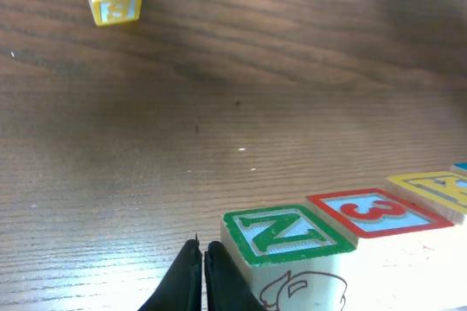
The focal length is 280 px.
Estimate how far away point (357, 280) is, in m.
0.073
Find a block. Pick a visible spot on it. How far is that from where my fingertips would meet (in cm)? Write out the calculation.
Where the fingertips would meet: pixel (202, 255), depth ~ 9.5 cm
Block: pixel (121, 15), depth ~ 18.6 cm
Ahead = object depth - fingertip depth = 18.6 - 9.5 = 9.1 cm
Right of the fingertips ~ -5.5 cm
Down from the fingertips ~ -12.7 cm
Straight-line distance = sqrt(ahead**2 + right**2 + down**2) = sqrt(9.1**2 + (-5.5)**2 + (-12.7)**2) = 16.6 cm
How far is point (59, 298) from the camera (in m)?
0.173
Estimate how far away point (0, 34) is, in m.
0.172
